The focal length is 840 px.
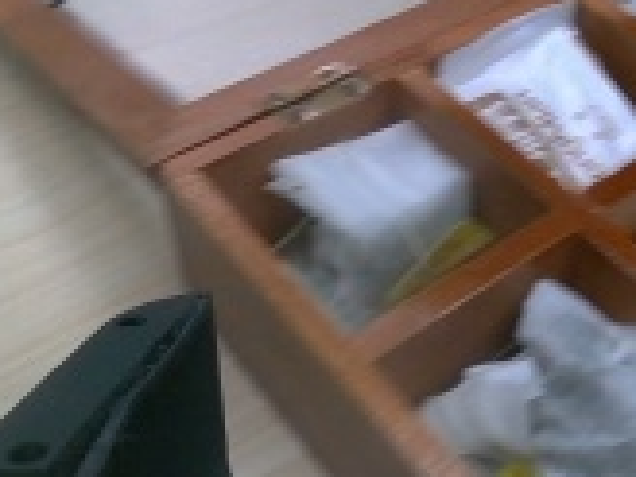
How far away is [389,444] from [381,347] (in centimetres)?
1.9

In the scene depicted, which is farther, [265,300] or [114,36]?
[114,36]

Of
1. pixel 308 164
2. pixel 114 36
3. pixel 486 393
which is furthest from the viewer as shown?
pixel 114 36

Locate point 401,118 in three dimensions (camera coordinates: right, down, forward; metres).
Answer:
(0.022, -0.030, 0.213)

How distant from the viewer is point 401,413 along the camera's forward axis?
0.15 meters

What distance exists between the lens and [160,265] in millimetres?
238

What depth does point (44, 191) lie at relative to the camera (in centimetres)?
25.8

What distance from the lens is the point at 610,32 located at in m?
0.23

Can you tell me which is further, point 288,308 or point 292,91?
point 292,91

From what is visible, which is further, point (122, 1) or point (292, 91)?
point (122, 1)

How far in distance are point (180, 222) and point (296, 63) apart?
0.178 ft

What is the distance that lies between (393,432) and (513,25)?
0.13 m

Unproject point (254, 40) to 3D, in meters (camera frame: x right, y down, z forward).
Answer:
(-0.020, -0.067, 0.299)

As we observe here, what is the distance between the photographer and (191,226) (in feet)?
0.62

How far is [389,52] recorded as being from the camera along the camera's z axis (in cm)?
21.8

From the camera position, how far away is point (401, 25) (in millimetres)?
229

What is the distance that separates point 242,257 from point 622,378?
7.7 cm

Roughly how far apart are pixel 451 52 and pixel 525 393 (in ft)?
0.32

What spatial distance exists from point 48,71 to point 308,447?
119 millimetres

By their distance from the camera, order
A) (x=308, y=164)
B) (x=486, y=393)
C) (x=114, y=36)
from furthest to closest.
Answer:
(x=114, y=36) > (x=308, y=164) > (x=486, y=393)

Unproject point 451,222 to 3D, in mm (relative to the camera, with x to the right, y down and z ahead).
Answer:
(31, -4, 193)

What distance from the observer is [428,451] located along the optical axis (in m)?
0.14

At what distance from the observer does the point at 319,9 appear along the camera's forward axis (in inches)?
12.32
